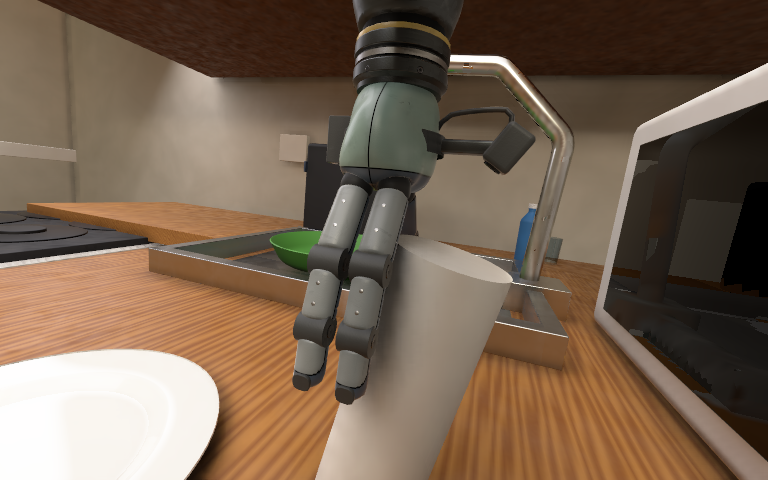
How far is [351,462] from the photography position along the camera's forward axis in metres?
0.178

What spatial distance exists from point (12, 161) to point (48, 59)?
781 mm

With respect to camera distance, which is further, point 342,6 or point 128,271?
point 342,6

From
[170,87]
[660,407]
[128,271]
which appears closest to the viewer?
[660,407]

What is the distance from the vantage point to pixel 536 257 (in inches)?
25.34

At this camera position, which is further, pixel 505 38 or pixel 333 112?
pixel 333 112

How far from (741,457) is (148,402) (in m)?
0.509

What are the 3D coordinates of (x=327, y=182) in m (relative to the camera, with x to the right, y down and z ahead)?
(-0.211, -0.215, 1.164)

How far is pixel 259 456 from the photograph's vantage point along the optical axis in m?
0.246

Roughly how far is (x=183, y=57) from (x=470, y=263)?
2082 millimetres

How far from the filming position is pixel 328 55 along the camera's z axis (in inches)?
56.03

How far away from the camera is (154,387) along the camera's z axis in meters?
0.290

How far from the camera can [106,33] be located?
220.0 centimetres

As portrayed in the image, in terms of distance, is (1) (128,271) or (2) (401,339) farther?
(1) (128,271)

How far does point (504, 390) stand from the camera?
14.38 inches

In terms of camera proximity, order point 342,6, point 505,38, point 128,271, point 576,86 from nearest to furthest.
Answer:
point 128,271 → point 342,6 → point 505,38 → point 576,86

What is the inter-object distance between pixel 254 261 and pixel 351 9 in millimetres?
880

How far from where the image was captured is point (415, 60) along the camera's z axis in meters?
0.170

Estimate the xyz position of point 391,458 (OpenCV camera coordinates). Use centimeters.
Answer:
(0.4, 11.9, 16.9)

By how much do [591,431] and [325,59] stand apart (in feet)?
5.365

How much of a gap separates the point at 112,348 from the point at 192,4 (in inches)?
49.82

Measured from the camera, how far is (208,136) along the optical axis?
6.679 ft

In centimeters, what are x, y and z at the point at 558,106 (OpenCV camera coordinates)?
(79.1, -60.5, 141.2)
